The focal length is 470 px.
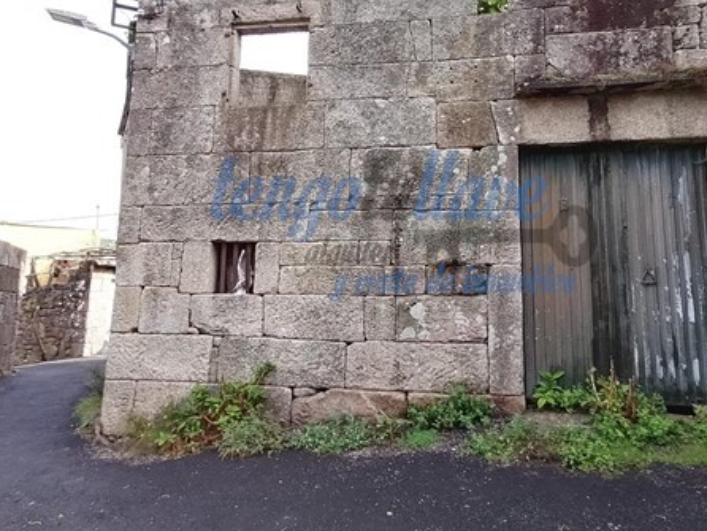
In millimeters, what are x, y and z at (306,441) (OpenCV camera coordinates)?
(-335, 1328, 3785)

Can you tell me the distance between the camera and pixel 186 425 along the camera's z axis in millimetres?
4028

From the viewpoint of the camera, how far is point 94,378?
6.45 m

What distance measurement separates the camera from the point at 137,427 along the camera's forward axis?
4.31 meters

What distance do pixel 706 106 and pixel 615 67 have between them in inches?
31.0

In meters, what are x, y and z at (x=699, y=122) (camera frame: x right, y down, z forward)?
(2.83, -1.16, 3.48)

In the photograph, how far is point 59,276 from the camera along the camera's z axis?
1390 cm

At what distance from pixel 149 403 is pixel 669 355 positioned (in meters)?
4.37

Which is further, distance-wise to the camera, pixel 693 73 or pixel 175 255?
pixel 175 255

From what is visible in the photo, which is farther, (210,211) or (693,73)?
(210,211)

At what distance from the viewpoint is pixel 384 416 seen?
12.9 feet

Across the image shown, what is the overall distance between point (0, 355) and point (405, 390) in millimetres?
7463

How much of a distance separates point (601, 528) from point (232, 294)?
127 inches

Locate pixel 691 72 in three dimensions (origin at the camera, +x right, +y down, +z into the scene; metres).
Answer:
(2.67, -1.52, 3.33)

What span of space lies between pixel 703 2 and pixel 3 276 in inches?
394

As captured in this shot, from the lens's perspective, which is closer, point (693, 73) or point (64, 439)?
point (693, 73)

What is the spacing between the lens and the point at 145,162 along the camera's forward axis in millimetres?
4538

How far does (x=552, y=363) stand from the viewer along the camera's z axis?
3.84 m

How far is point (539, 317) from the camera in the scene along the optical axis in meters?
3.86

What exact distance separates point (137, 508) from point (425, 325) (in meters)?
2.28

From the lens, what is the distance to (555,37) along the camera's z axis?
12.3 ft
